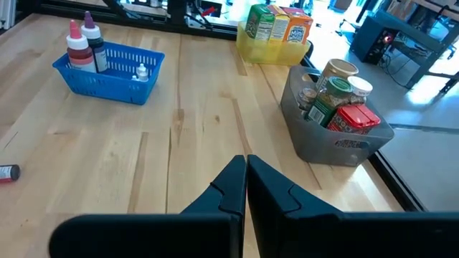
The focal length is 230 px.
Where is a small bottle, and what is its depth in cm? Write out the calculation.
Location: (79, 50)
Edges: (67, 50), (87, 45)
Size in pixels = sqrt((87 - 67)^2 + (50 - 45)^2) = 21 px
True size ≈ 3.2 cm
Distance from the camera = focal length * true size / size in pixels = 230 * 3.2 / 21 = 35.0 cm
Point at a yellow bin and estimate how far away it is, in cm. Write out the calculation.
Location: (259, 51)
Edges: (236, 39), (301, 58)
Size in pixels = sqrt((301 - 236)^2 + (58 - 39)^2) = 68 px
True size ≈ 18.8 cm
Distance from the camera = focal length * true size / size in pixels = 230 * 18.8 / 68 = 63.6 cm
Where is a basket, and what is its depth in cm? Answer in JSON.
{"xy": [110, 85], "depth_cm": 38.5}
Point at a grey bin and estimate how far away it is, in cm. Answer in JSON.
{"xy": [314, 140], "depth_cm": 36.4}
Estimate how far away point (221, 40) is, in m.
0.701
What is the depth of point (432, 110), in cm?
256.4
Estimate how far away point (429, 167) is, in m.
1.815
